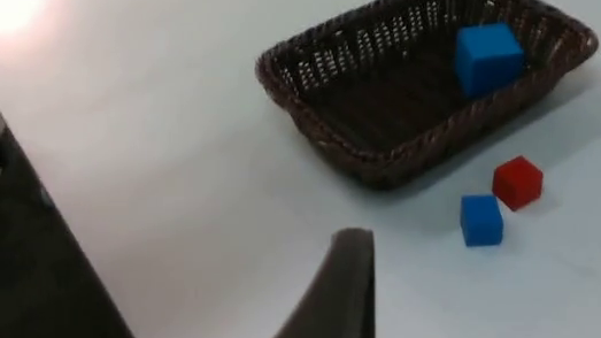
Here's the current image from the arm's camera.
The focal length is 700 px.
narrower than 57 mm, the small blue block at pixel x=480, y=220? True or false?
True.
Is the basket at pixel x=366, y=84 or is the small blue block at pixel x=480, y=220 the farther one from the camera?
basket
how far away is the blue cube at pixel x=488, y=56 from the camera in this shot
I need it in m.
0.651
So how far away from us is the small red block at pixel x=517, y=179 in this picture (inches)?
22.8
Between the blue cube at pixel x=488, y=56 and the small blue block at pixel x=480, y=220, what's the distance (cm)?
17.0
